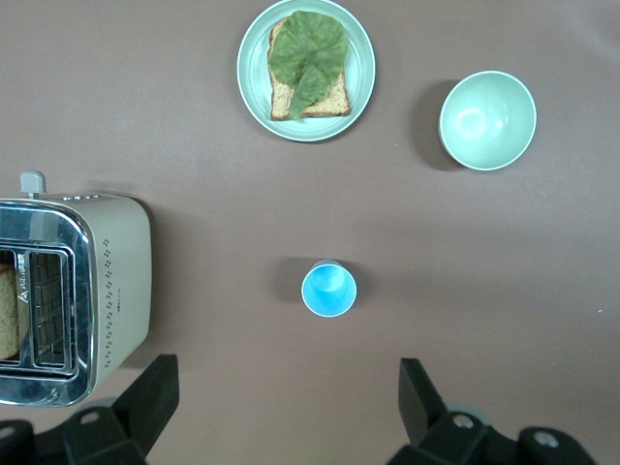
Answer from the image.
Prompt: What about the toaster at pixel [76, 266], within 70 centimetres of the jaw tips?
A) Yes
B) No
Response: A)

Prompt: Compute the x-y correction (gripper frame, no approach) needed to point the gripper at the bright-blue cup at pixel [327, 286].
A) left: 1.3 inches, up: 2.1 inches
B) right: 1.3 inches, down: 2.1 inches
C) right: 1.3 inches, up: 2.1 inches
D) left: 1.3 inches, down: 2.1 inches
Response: B)

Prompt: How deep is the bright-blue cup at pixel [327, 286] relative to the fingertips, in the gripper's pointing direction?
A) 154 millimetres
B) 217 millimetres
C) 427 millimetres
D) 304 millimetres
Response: C)

